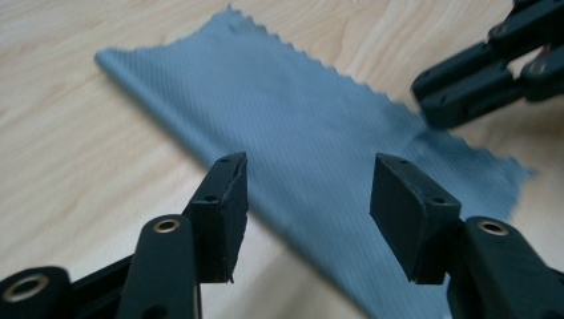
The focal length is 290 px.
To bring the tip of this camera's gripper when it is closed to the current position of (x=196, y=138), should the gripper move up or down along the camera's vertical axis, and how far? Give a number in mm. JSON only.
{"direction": "up", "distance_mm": 20}

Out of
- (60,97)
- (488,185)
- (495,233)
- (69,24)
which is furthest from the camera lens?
(69,24)

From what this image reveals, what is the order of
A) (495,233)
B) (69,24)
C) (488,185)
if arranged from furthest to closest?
(69,24)
(488,185)
(495,233)

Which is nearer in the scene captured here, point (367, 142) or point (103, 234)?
point (103, 234)

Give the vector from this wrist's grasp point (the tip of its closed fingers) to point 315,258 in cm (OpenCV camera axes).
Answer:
(0.6, 3.7, 1.7)

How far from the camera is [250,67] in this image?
21.3 centimetres

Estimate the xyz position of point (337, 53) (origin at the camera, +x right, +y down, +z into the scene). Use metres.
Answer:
(0.043, -0.083, 0.227)

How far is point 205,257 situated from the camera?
72mm

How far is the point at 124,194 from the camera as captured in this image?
0.148m

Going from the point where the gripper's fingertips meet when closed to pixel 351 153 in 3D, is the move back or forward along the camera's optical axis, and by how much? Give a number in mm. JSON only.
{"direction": "forward", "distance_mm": 52}

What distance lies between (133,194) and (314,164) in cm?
9.6

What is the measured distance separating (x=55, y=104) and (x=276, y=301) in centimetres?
18.4

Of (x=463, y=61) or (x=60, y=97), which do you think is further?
(x=60, y=97)

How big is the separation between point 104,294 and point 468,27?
32.1 cm

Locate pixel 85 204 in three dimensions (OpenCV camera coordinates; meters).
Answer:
(-0.099, 0.022, 0.144)

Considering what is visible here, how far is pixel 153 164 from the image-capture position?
0.523 ft

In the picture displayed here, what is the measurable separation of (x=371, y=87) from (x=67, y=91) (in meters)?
0.208

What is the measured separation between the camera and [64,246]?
0.430ft

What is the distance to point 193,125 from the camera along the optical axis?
0.177 meters

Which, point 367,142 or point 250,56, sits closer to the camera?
point 367,142

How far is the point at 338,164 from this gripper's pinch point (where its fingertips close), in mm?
52

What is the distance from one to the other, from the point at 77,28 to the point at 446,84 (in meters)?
0.279

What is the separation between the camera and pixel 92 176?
0.504ft

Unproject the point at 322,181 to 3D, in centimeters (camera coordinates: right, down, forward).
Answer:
(2.1, 1.1, 15.4)

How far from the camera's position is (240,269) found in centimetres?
12.8

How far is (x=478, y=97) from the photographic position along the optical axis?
0.134m

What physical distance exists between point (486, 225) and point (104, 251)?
14.5cm
